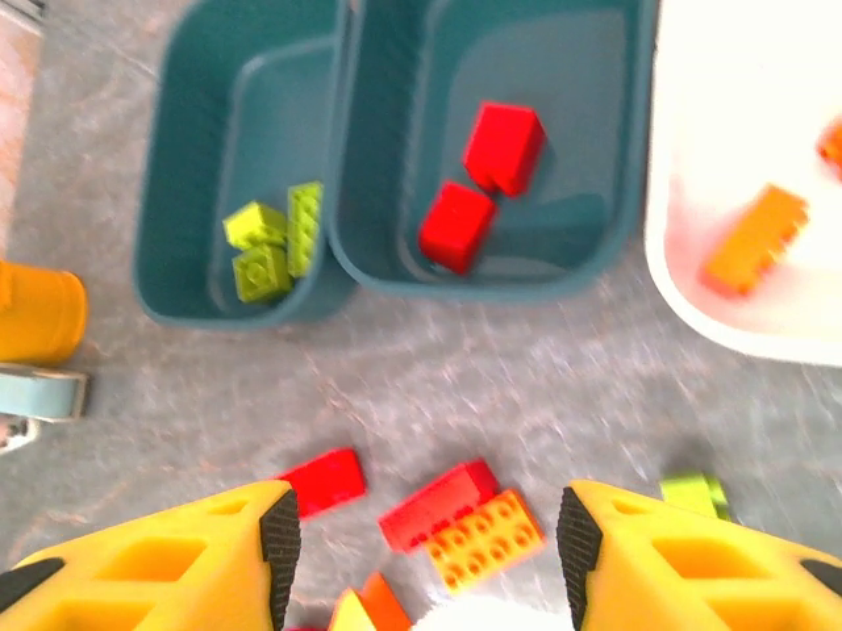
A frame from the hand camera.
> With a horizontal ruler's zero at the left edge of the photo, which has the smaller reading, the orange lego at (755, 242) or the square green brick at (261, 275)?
the square green brick
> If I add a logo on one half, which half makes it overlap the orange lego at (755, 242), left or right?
right
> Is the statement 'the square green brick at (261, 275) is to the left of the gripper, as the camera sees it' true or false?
true
